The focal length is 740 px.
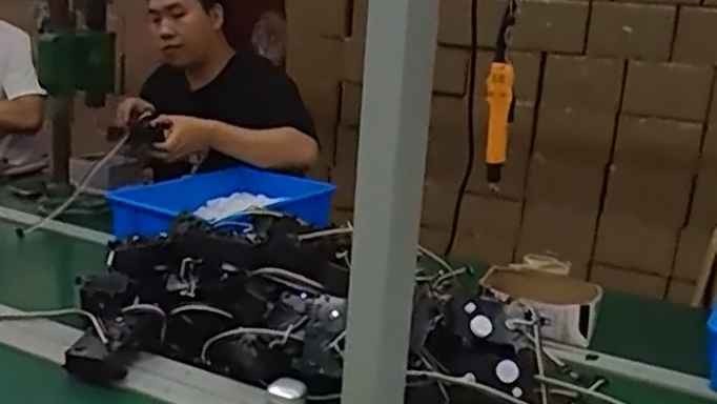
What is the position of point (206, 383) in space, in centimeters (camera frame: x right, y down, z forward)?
(-18.9, 22.5, 92.1)

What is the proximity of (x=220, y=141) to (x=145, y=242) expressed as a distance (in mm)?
679

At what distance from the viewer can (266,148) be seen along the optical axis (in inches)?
68.25

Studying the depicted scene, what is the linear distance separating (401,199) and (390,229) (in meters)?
0.031

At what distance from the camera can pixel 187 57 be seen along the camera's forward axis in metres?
1.822

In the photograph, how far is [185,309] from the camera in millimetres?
978

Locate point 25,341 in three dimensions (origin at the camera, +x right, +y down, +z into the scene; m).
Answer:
(-0.450, 0.188, 1.002)

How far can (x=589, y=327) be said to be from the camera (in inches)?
42.32

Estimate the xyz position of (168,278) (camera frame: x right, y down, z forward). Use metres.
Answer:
(-0.257, 0.103, 1.002)

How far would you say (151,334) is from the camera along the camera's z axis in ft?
3.197

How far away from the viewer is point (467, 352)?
35.93 inches

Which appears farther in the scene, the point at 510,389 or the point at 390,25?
the point at 510,389

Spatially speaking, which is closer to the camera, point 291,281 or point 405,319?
point 405,319

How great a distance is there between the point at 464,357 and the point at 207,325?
332mm

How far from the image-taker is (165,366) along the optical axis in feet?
3.126

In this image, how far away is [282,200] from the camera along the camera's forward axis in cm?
157.4

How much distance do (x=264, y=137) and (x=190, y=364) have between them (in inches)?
33.62

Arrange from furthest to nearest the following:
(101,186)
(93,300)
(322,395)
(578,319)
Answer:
(101,186), (578,319), (93,300), (322,395)

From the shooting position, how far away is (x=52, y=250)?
4.991 ft

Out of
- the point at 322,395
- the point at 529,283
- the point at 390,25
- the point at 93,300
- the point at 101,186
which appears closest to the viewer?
the point at 390,25

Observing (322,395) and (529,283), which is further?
(529,283)

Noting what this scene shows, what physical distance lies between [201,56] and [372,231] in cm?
124.6

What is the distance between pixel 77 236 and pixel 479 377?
92.1cm
